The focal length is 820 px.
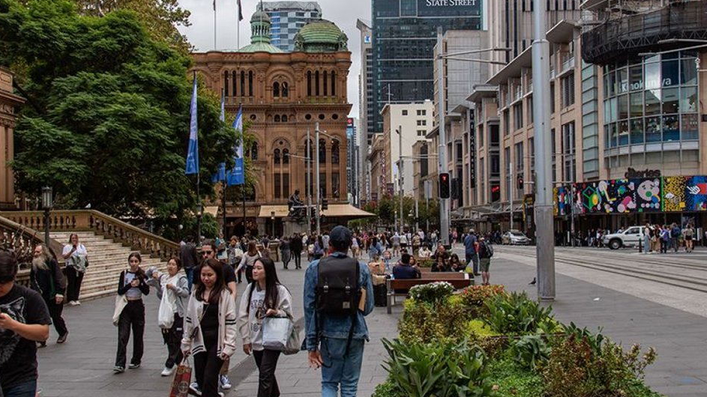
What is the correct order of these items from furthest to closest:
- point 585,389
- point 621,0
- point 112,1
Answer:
1. point 621,0
2. point 112,1
3. point 585,389

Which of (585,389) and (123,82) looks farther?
(123,82)

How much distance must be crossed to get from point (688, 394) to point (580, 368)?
8.66 feet

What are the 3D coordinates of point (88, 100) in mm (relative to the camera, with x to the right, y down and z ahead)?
(-10692, -3953, 32676)

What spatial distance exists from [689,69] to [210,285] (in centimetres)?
5209

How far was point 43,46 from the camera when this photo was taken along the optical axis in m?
34.8

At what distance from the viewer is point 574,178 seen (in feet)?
220

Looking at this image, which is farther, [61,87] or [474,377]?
[61,87]

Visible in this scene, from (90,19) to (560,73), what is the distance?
4263 cm

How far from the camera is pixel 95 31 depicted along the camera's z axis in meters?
36.0

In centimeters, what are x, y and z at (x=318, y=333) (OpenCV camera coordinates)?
(-29, 109, 664)

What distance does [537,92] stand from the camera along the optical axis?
16603 mm

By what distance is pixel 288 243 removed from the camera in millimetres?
39816

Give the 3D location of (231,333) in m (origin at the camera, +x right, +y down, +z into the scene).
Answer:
(-1.16, 1.28, 7.74)

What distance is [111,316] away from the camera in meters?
18.1

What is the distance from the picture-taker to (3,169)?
33037 millimetres

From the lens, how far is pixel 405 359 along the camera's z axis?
6.54 metres

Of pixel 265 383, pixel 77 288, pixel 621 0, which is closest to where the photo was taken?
pixel 265 383

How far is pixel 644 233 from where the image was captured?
47.4 metres

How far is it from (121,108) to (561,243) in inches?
1689

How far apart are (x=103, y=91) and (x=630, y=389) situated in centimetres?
3068

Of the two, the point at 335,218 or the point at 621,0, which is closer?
the point at 621,0

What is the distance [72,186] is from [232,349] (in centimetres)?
2584
